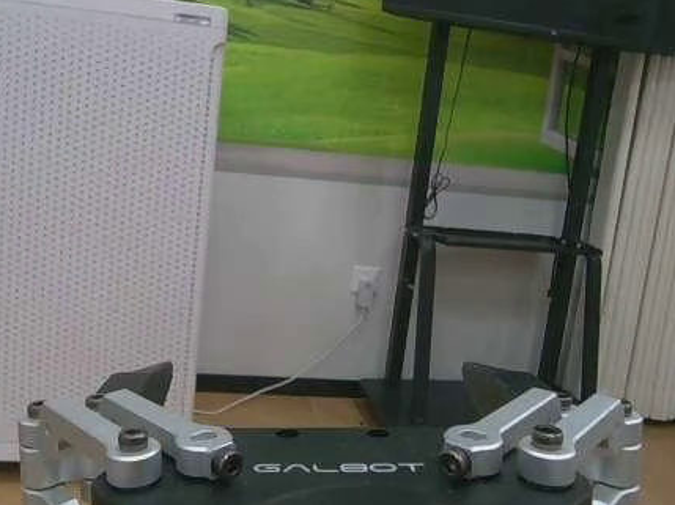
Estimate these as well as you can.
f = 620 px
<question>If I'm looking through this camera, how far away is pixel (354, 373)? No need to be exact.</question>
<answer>204 centimetres</answer>
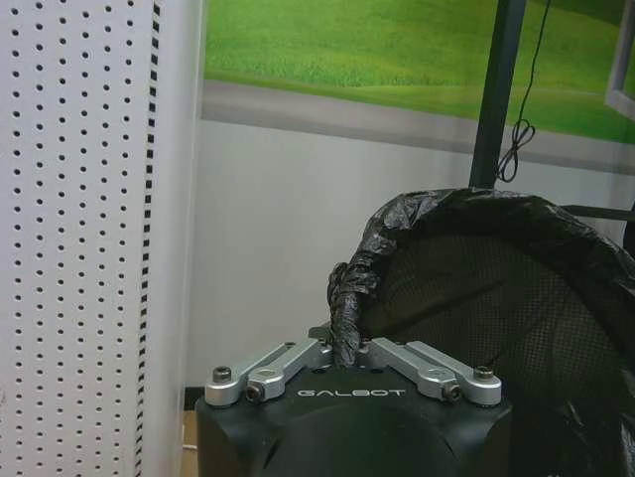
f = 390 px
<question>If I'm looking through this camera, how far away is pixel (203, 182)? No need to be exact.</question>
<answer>86 centimetres</answer>
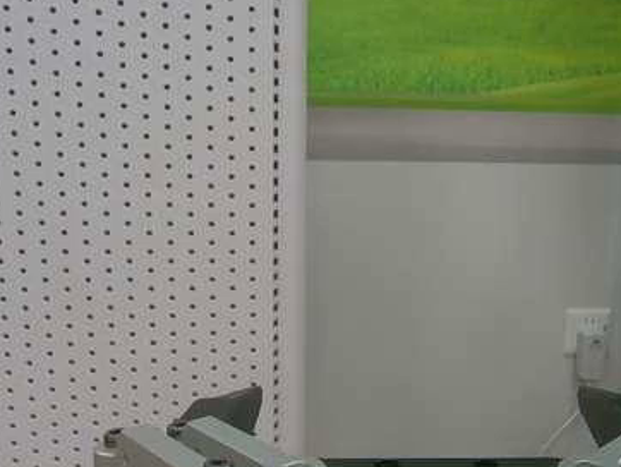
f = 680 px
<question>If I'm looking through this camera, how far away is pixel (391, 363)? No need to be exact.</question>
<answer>117 centimetres</answer>
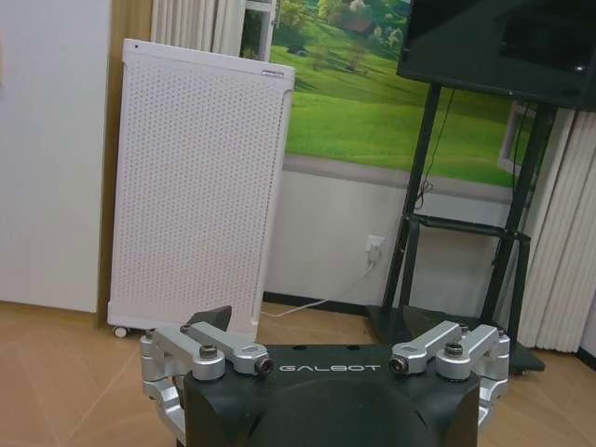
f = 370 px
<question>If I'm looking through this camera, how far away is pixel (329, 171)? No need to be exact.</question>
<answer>180 centimetres</answer>
